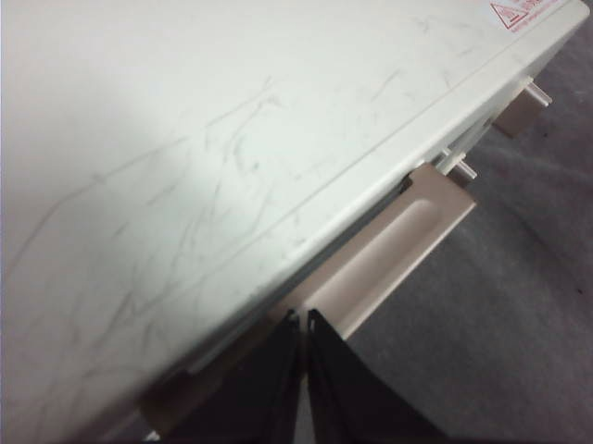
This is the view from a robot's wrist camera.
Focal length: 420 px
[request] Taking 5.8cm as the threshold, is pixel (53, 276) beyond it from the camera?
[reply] yes
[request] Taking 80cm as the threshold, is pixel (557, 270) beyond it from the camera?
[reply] no
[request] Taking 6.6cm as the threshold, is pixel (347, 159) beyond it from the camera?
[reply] yes
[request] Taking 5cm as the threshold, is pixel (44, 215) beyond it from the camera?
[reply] yes
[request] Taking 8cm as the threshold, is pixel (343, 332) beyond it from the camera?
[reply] yes
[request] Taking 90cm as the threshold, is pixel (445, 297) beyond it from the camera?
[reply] no
